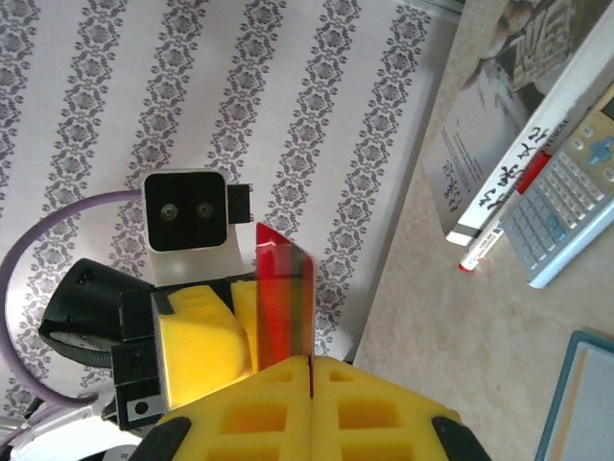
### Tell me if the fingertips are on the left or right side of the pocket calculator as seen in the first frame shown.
left

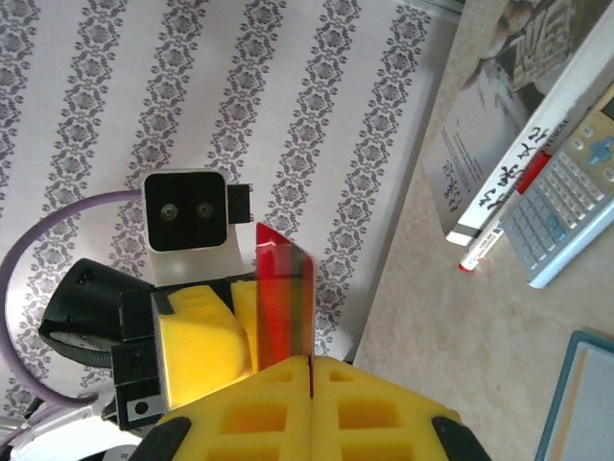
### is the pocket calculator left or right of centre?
right

